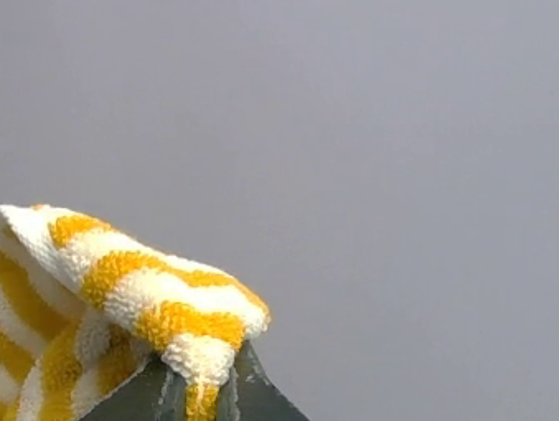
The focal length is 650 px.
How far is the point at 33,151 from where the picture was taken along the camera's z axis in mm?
416

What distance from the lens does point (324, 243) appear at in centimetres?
40.0

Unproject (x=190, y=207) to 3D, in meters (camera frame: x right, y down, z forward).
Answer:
(-0.056, -0.002, 0.406)

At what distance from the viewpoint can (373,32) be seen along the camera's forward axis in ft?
1.297

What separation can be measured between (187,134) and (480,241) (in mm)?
190

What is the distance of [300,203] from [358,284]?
61 millimetres

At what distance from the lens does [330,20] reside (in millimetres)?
398

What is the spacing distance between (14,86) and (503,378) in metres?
0.359

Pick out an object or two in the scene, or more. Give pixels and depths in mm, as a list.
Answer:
- yellow-white striped towel (45, 322): 171 mm

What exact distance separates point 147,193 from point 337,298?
13.6cm

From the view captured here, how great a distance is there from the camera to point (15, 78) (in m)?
0.416

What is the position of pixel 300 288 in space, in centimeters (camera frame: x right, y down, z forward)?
(1.3, 4.9, 40.2)

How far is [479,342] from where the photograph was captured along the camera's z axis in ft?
1.287

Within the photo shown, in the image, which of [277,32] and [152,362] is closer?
[152,362]

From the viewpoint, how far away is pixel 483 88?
0.390 m

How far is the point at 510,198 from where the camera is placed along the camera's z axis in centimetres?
39.0

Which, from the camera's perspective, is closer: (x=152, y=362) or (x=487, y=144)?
(x=152, y=362)
